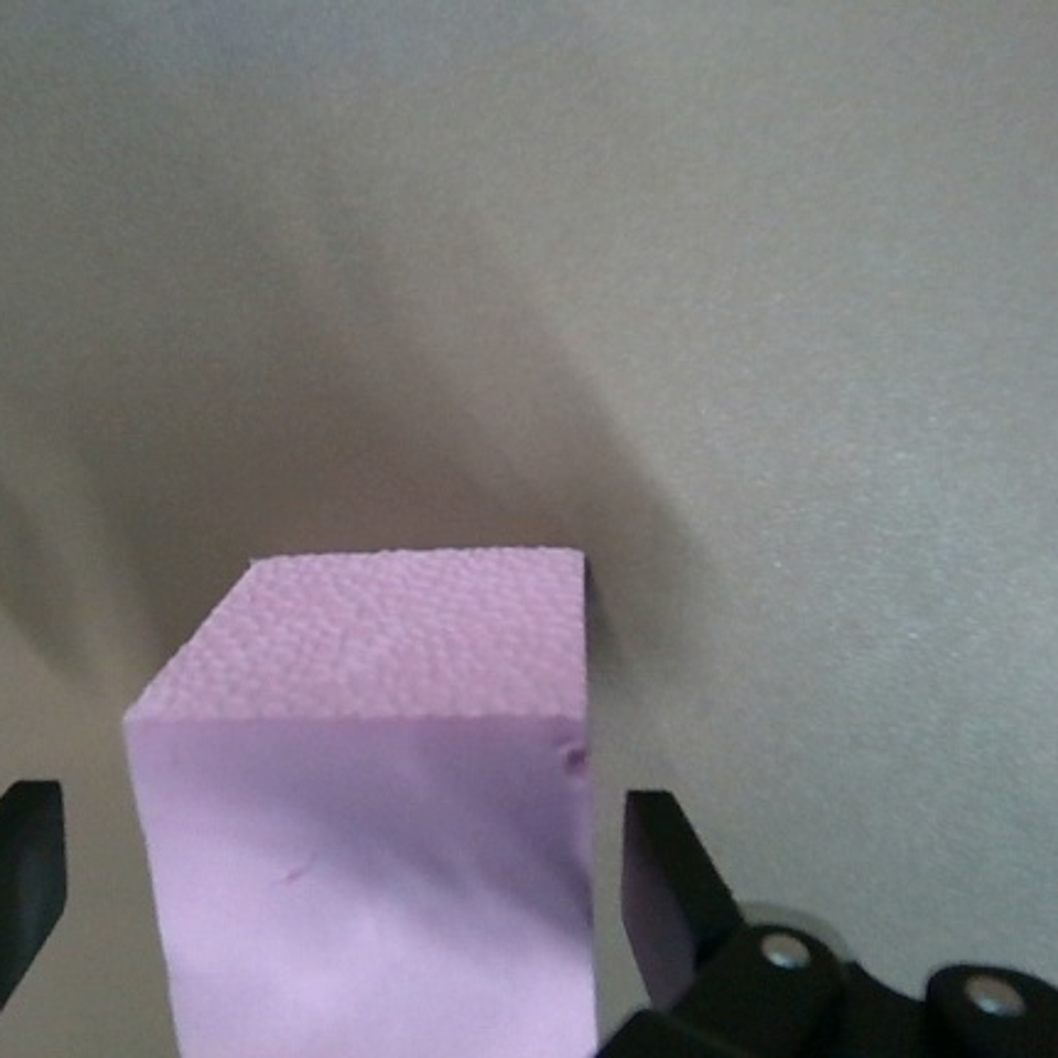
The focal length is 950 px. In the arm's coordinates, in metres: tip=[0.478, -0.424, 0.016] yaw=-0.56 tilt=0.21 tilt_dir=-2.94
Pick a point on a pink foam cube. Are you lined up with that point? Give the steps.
Pink foam cube: at (374, 865)
Spot straight below the gripper: (345, 838)
Error right in the picture ≈ 0.013 m
Error up in the picture ≈ 0.021 m, ignoring height (the point only appears below the landing spot because of the viewpoint)
Picture right, in the arm's axes = (cos(yaw), sin(yaw)) = (cos(-0.56), sin(-0.56)) = (0.847, -0.531)
Picture up, in the arm's axes = (-sin(yaw), cos(yaw)) = (0.531, 0.847)
Move = error right × picture right + error up × picture up = 0.013 × (0.847, -0.531) + 0.021 × (0.531, 0.847) = (0.022, 0.011) m
Goal = tip + move = (0.478, -0.424) + (0.022, 0.011) = (0.500, -0.413) m
Length of the move = √(0.022² + 0.011²) = 0.025 m
Lined up (within 0.02 m)? 0.025 ≥ 0.02, so no
